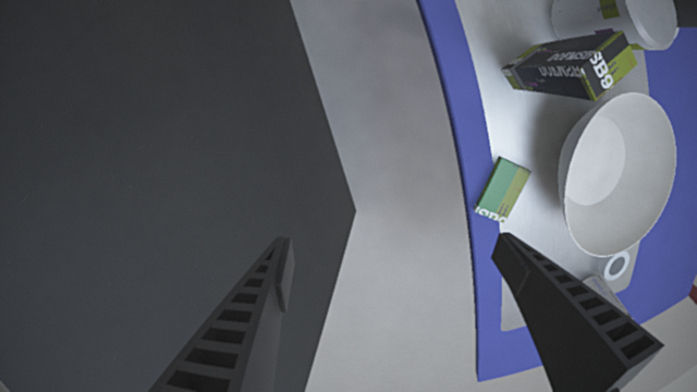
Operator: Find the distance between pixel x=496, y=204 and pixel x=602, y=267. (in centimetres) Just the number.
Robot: 21.2
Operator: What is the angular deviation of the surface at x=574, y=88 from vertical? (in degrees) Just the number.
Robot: 0
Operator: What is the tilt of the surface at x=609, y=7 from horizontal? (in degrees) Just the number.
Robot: 90
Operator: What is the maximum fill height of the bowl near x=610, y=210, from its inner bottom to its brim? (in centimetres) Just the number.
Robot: 6.4
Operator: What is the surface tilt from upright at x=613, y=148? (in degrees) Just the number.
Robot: 90
